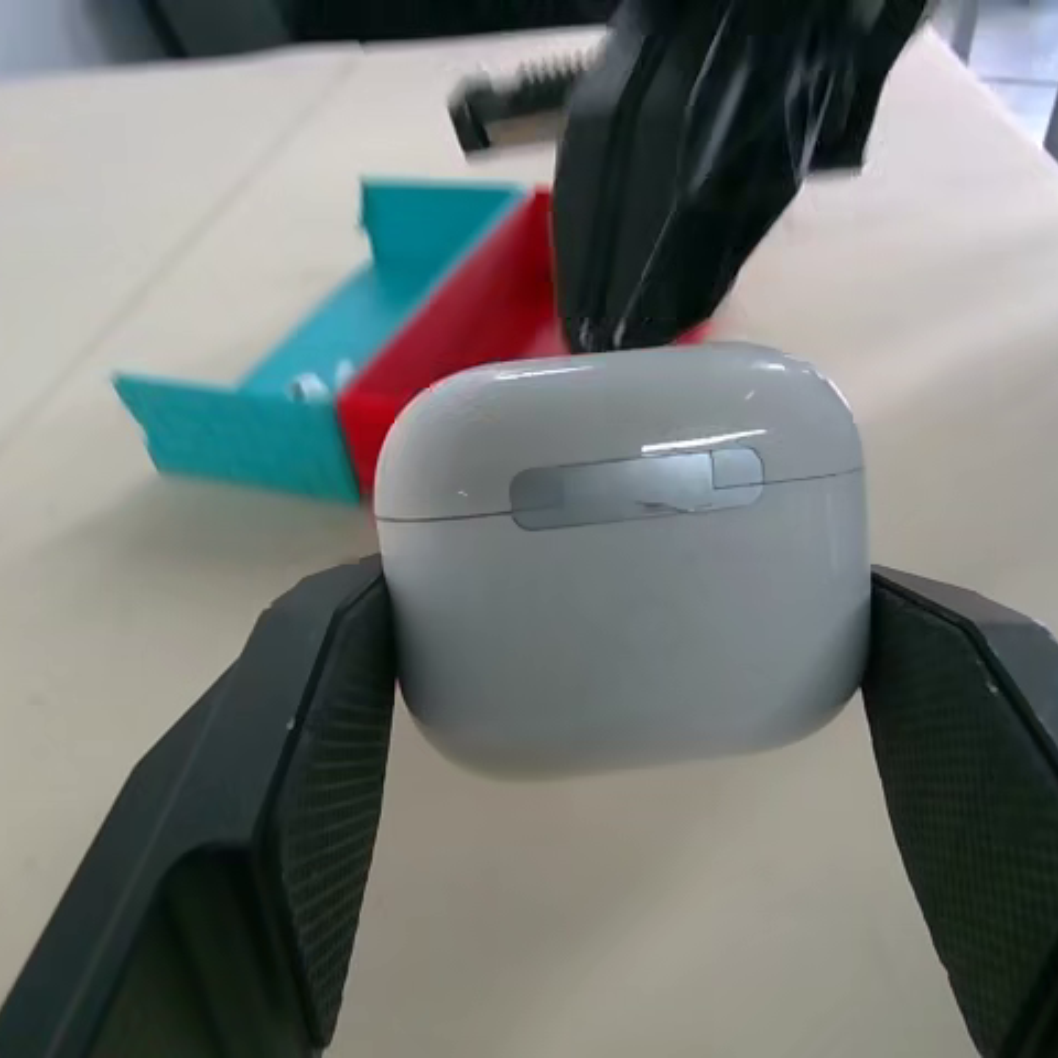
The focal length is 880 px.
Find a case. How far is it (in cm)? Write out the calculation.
Location: (627, 552)
Edges: (389, 584), (867, 535)
Apparent size = sqrt((867 - 389)^2 + (584 - 535)^2) = 481 px
Real size ≈ 5.1 cm
Depth = focal length * real size / apparent size = 880 * 5.1 / 481 = 9.3 cm
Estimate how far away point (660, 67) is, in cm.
11.5
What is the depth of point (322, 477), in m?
0.289
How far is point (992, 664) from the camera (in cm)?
7.1
